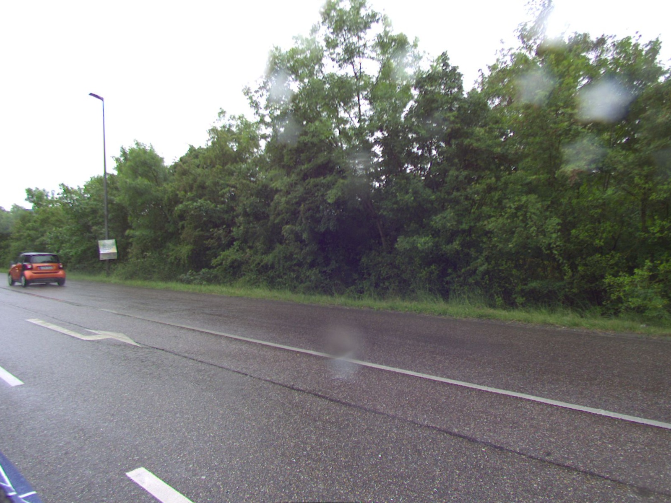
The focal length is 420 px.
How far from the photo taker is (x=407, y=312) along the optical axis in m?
9.98

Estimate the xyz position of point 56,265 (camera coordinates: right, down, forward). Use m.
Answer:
(-12.10, 0.61, 17.85)

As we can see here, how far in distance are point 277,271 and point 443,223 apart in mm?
7606

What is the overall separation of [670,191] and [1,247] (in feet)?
167

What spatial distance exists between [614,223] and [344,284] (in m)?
8.37

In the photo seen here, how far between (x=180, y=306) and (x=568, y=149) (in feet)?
35.5

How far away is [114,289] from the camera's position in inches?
679

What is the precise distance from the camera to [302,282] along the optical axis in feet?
50.6

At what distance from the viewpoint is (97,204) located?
2666cm

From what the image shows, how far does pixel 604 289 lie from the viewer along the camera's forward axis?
32.0ft

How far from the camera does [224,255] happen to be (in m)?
16.8

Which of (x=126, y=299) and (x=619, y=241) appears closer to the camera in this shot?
(x=619, y=241)

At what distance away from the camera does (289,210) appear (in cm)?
1494

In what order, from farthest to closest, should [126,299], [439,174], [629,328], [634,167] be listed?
[126,299] > [439,174] > [634,167] > [629,328]

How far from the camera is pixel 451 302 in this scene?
10.9 m

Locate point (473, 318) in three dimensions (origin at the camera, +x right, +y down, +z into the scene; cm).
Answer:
(293, 138, 897)

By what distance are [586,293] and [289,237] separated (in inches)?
356

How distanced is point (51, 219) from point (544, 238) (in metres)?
38.6

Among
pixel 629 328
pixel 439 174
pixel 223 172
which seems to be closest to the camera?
pixel 629 328

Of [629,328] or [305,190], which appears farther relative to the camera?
[305,190]

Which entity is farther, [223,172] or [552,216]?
[223,172]

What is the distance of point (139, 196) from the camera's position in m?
20.4

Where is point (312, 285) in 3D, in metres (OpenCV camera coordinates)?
(-0.76, 1.09, 13.81)
